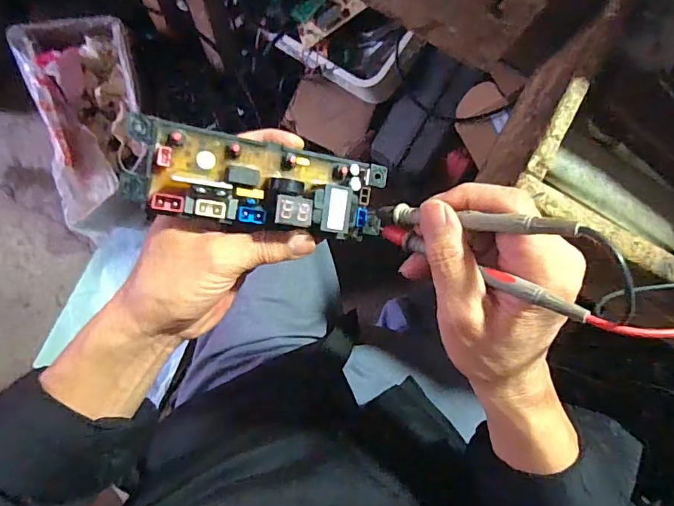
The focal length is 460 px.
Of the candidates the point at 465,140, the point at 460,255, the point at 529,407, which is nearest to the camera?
the point at 460,255

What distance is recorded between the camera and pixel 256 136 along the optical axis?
0.981 ft

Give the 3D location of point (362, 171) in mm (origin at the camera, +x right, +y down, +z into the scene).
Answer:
(18, -56, 314)

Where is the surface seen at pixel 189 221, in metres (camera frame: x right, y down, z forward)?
(-0.089, -0.019, 0.285)

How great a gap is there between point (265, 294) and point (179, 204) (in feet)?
0.796

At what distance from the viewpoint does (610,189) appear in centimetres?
37.4

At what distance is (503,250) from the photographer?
0.774 feet

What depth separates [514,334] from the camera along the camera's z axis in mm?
240

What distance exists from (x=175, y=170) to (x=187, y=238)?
0.133 feet

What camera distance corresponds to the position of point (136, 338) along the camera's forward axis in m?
0.287

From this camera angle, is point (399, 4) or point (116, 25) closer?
point (399, 4)

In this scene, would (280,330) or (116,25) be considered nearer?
(280,330)

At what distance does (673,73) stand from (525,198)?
11.41 inches

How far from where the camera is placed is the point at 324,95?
0.877 m

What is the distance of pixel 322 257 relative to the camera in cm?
53.9

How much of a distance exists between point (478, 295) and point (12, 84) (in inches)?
42.71

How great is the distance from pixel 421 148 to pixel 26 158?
82.2cm

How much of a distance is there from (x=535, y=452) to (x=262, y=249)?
0.688ft

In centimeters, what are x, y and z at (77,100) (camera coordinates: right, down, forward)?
(-48.1, -28.3, 87.7)

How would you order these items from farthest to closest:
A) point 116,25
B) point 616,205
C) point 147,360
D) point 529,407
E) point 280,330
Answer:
point 116,25, point 280,330, point 616,205, point 147,360, point 529,407

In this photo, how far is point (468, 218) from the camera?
0.784 ft

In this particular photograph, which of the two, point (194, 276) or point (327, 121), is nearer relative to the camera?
point (194, 276)

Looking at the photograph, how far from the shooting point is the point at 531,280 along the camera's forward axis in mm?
229
